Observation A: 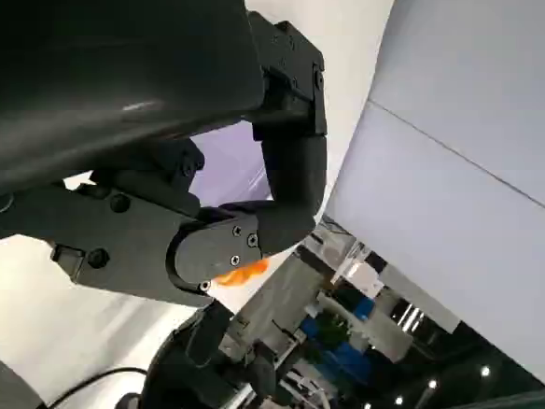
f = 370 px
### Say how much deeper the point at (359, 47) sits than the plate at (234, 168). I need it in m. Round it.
approximately 0.12 metres

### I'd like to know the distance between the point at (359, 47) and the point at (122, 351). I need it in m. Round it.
approximately 0.45 metres

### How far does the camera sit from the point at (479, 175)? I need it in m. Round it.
approximately 0.58 metres

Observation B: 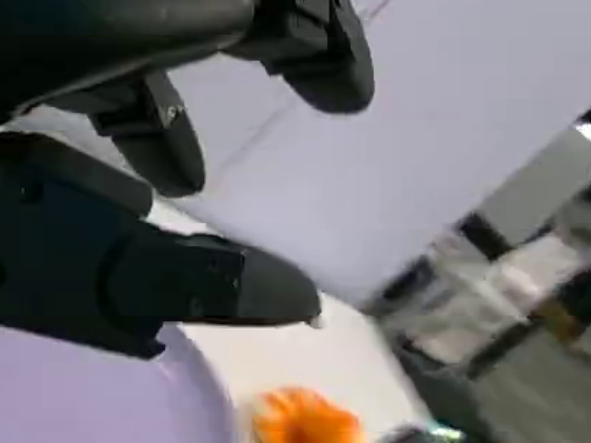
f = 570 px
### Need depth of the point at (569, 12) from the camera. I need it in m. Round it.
approximately 0.74 metres

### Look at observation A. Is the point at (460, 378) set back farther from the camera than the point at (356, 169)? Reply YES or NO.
YES

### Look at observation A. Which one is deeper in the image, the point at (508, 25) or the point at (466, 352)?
the point at (466, 352)

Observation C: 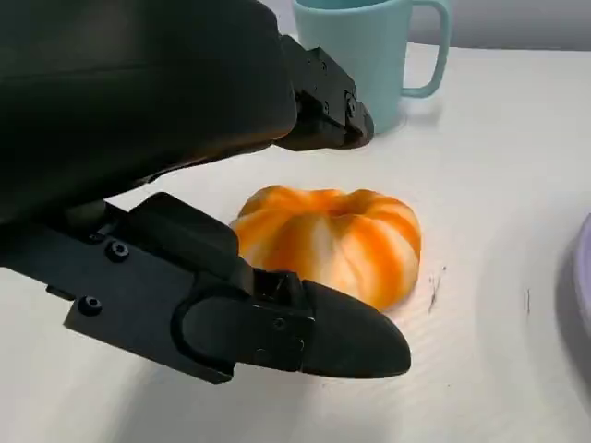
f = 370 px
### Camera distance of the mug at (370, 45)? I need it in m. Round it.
approximately 0.24 metres

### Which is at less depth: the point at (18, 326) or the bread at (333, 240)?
the bread at (333, 240)

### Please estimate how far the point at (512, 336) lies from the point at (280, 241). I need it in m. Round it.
approximately 0.12 metres

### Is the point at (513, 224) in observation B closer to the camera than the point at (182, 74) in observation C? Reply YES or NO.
NO

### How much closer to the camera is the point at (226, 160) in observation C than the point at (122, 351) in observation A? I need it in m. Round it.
0.07 metres

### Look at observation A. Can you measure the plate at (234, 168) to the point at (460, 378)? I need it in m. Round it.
approximately 3.75 metres

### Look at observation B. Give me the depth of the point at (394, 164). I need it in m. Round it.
approximately 0.84 metres

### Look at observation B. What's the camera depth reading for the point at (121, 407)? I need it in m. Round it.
approximately 0.38 metres

